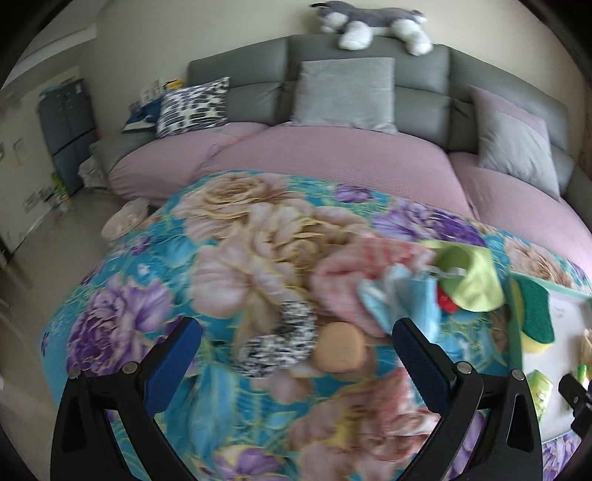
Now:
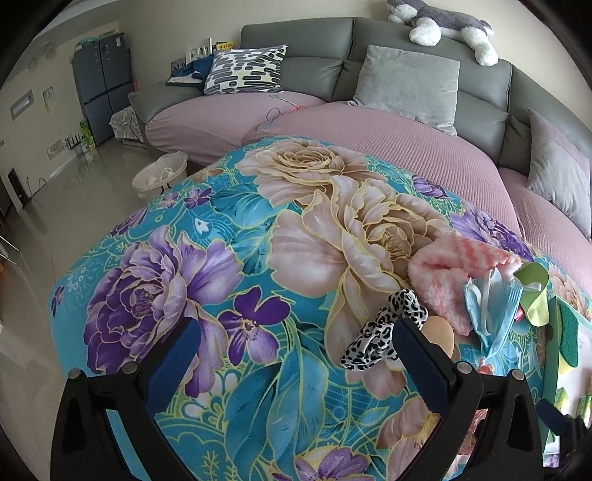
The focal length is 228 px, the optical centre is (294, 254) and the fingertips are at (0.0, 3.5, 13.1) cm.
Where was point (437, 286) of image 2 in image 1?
[336, 293]
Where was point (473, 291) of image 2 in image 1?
[370, 292]
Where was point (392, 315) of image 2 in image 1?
[281, 327]
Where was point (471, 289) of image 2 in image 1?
[368, 291]
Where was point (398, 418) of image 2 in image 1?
[308, 422]
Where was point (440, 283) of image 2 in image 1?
[338, 289]
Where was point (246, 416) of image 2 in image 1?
[175, 419]
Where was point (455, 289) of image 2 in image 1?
[355, 293]
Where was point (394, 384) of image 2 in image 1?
[300, 390]
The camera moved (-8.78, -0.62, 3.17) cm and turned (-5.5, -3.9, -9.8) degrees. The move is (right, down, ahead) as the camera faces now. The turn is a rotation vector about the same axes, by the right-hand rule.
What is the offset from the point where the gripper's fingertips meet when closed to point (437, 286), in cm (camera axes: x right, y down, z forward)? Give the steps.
In image 1: (336, 293)
Lens distortion: too large to triangulate
Depth ≈ 18.7 cm
Right of the camera ≈ 13.8 cm
Down from the camera ≈ 3.1 cm
Offset = (right, down, depth) - fingertips = (13.8, 3.1, 18.7) - (0.0, 3.5, 13.1) = (13.8, -0.4, 5.6) cm
Between the fingers? no
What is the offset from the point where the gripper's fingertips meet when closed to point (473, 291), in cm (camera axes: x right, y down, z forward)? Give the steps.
In image 1: (370, 292)
Lens distortion: too large to triangulate
Depth ≈ 16.0 cm
Right of the camera ≈ 16.4 cm
Down from the camera ≈ 3.4 cm
Offset = (right, down, depth) - fingertips = (16.4, 3.4, 16.0) - (0.0, 3.5, 13.1) = (16.4, -0.1, 2.9) cm
Between the fingers? no
